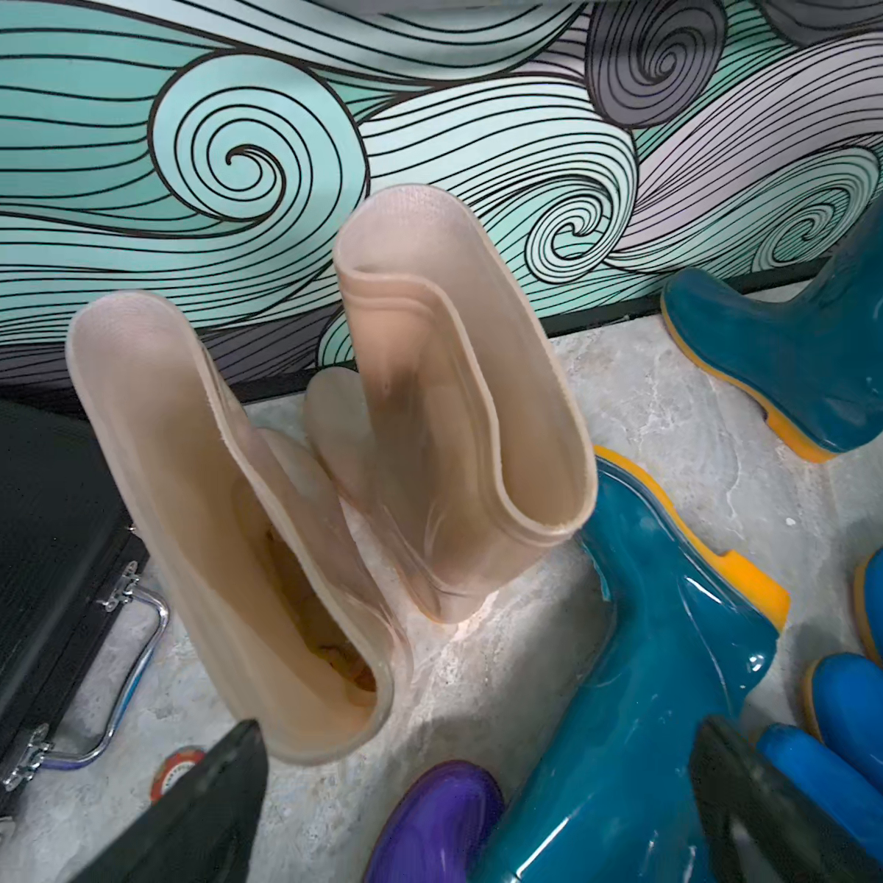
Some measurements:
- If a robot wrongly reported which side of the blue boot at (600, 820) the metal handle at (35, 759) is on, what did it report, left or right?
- Right.
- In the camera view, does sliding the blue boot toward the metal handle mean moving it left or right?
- Left.
